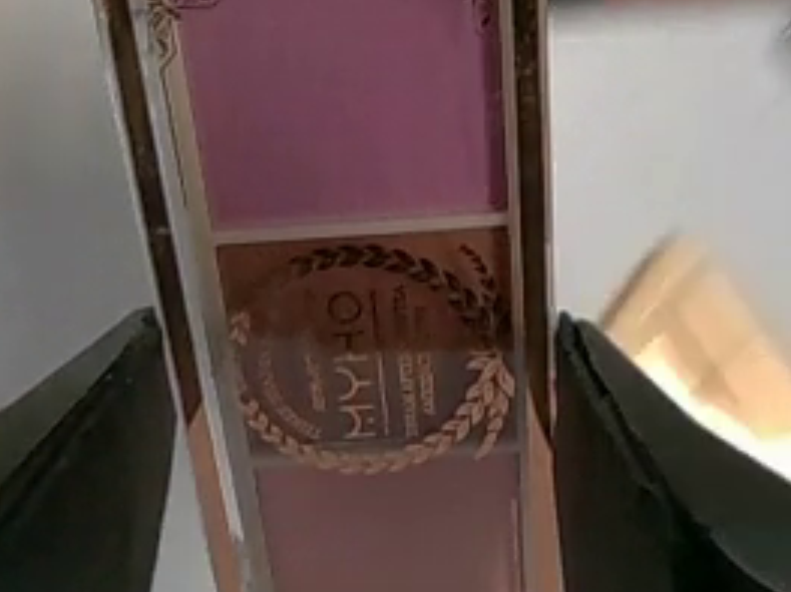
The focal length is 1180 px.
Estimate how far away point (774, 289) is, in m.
0.297
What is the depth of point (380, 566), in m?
0.160
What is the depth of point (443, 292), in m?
0.142
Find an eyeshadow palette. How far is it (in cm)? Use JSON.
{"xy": [329, 73], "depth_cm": 12.9}
